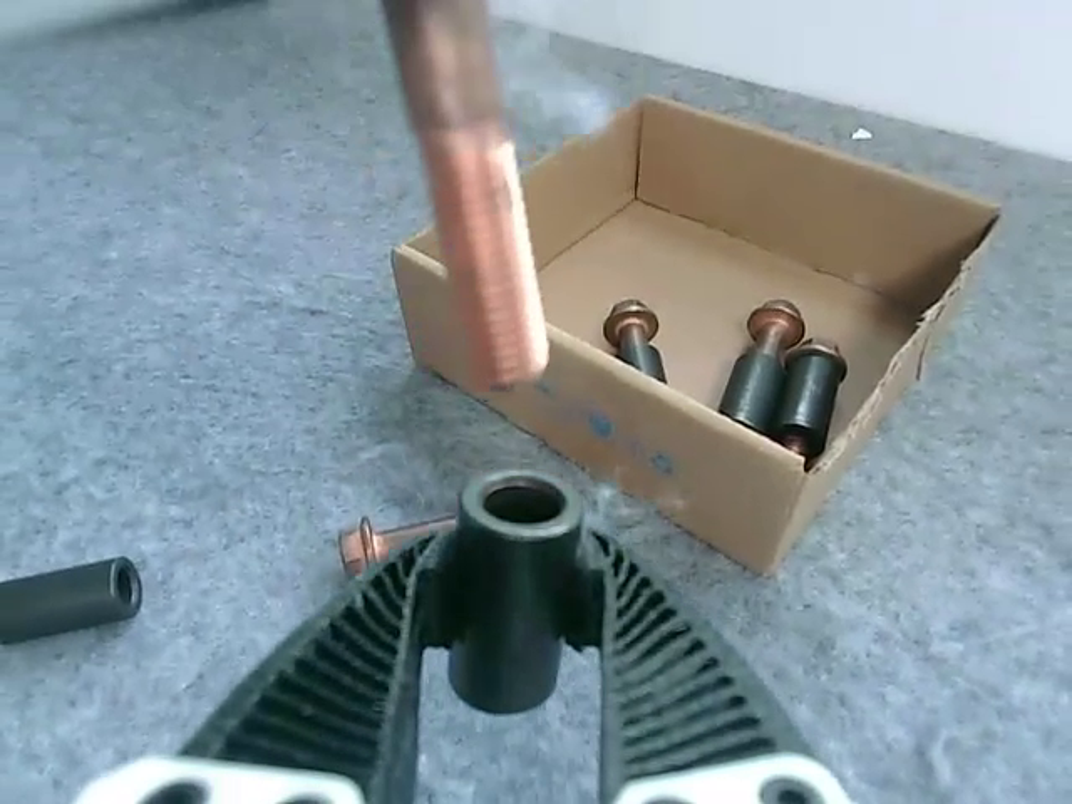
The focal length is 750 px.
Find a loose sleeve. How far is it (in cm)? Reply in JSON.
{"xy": [67, 600], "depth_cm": 20.4}
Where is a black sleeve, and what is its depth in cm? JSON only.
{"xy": [506, 590], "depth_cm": 10.8}
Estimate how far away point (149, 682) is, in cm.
20.2
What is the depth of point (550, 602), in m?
0.111
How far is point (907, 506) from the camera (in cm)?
23.5
